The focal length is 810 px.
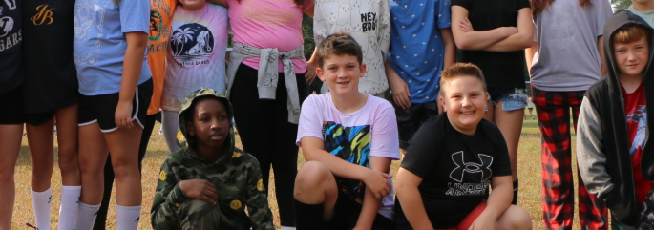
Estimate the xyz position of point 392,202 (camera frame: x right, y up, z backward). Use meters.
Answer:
(0.29, -0.39, -3.65)

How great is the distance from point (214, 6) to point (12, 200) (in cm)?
140

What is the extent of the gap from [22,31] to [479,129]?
6.90 feet

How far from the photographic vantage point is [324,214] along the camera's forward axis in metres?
3.50

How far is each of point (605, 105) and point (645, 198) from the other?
45cm

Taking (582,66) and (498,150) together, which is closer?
(498,150)

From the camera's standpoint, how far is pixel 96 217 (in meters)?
4.30

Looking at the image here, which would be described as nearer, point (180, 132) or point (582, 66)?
point (180, 132)

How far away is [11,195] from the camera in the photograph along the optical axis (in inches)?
152

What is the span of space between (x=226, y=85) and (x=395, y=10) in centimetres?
95

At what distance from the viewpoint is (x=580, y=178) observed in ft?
13.1

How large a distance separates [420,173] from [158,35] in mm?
1551

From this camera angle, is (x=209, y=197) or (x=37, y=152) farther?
(x=37, y=152)

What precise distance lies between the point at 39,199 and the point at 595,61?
2.87m

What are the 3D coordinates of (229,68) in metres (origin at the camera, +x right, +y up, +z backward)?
(-0.50, 0.24, -4.11)

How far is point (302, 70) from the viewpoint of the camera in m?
4.15

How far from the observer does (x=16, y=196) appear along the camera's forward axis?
6.04m

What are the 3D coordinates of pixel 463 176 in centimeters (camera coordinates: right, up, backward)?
(56, -25, -343)

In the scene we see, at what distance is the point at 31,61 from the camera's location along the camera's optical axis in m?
3.64

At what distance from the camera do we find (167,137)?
14.5 ft

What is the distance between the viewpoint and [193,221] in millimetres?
3160
